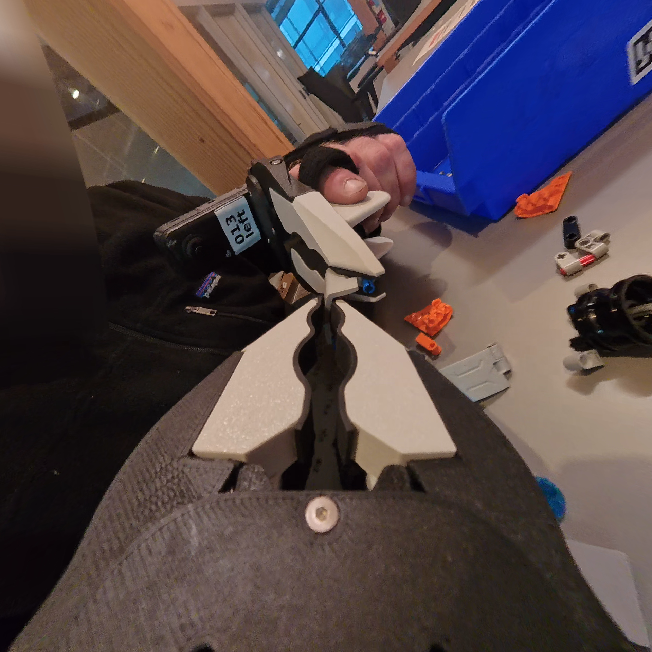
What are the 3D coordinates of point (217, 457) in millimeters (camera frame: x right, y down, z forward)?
(-25, 30, 63)

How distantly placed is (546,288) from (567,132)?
12.9 centimetres

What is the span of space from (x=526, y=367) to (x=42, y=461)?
1.052 feet

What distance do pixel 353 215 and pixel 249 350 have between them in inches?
3.79

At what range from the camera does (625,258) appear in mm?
153

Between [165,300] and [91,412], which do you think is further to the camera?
[165,300]

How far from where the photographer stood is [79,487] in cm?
19.5

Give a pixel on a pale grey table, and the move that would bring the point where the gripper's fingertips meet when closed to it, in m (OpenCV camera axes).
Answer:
(529, 441), offset (0.101, 0.072, -0.016)

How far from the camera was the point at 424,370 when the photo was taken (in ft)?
0.286

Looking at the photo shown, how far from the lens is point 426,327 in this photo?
0.717ft

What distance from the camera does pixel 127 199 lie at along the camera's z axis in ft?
1.047

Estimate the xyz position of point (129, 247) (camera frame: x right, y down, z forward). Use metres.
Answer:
(-0.204, -0.081, 0.284)

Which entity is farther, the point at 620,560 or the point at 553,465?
the point at 553,465

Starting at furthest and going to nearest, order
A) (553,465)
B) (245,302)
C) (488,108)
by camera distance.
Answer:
(245,302)
(488,108)
(553,465)

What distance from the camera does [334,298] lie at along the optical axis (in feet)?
0.421

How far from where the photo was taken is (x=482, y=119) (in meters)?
0.184

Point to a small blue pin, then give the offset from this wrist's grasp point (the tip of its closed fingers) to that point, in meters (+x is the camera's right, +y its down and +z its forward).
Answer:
(368, 285), offset (0.020, -0.004, -0.024)

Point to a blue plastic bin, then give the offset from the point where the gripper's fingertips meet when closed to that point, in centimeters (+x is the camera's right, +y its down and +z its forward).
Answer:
(529, 106), offset (13.8, -13.5, 3.4)

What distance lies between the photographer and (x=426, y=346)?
0.672 ft

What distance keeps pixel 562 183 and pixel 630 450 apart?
0.189 meters
